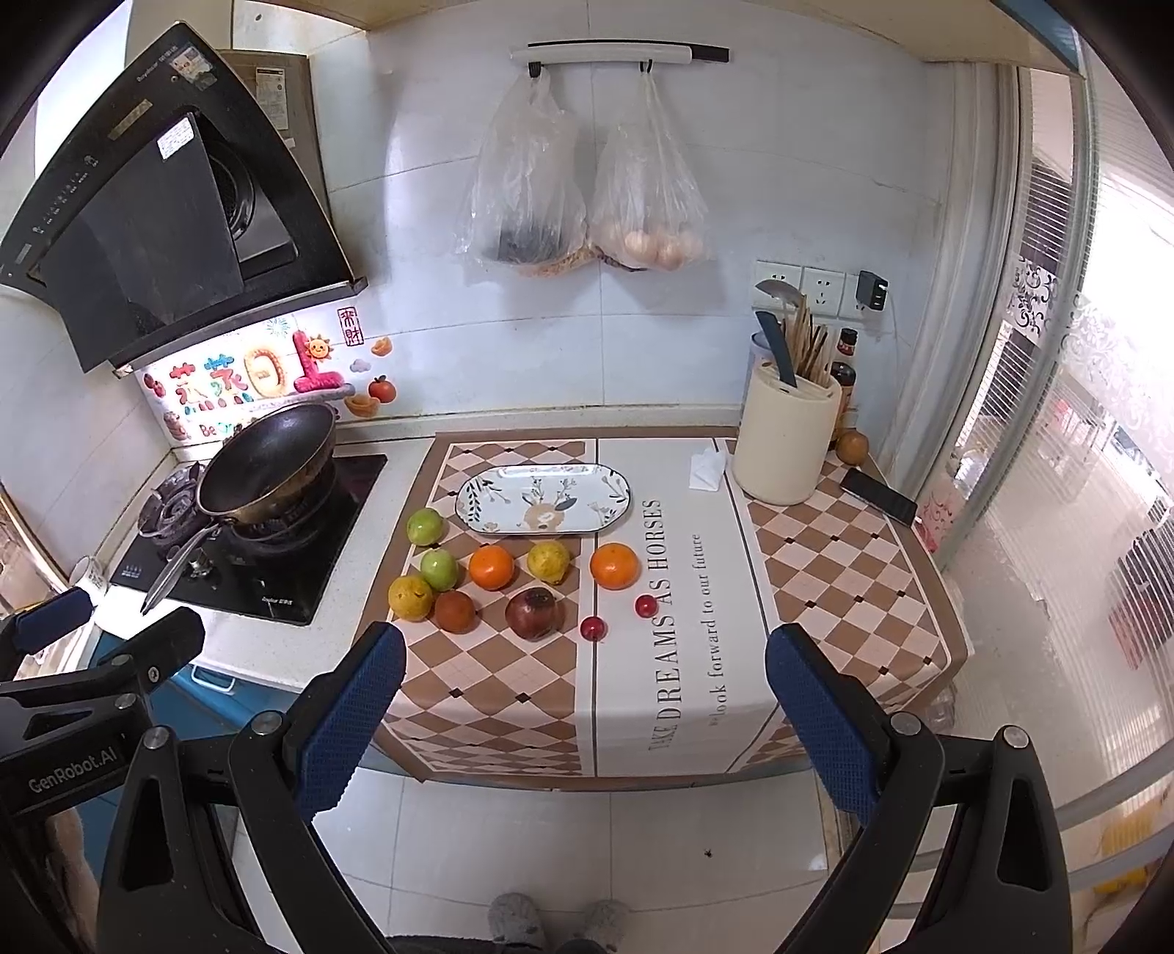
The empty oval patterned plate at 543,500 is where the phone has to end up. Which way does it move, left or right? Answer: left
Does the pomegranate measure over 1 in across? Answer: yes
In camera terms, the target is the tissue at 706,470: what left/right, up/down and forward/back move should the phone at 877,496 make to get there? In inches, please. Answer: 12.7 in to the left, 1.7 in up and 2.2 in forward
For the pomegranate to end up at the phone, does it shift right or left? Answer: right
